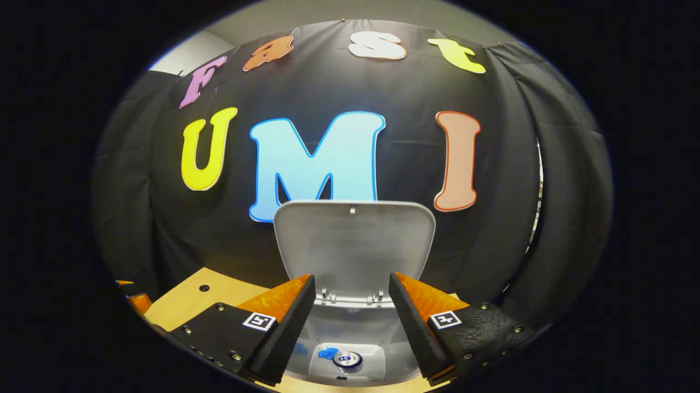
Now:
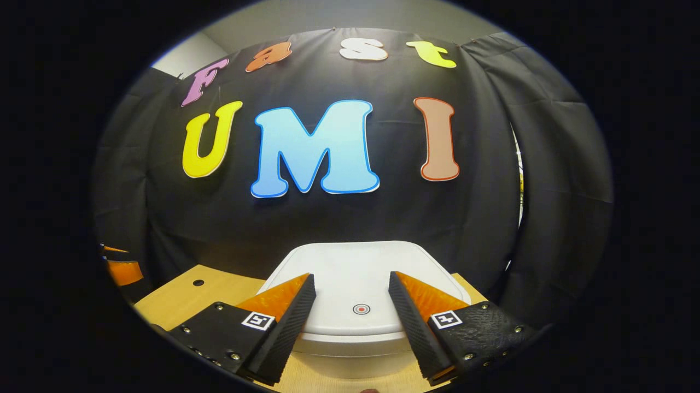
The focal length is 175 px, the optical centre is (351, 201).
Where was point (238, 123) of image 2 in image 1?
[234, 133]
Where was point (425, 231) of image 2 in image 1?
[429, 259]
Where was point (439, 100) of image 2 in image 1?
[466, 115]
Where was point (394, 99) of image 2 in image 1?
[413, 111]
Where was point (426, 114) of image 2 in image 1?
[448, 133]
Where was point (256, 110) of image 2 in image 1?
[253, 119]
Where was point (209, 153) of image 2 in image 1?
[206, 166]
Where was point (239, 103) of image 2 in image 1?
[234, 110]
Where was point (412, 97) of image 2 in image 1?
[434, 111]
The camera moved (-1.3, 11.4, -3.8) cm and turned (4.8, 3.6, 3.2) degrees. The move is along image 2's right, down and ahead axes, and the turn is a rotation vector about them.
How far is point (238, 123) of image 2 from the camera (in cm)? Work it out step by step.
In image 1: (234, 133)
Lens distortion: too large to triangulate
Depth ≈ 42.0 cm
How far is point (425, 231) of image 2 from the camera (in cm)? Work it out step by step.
In image 1: (429, 259)
Lens distortion: too large to triangulate
Depth ≈ 49.1 cm
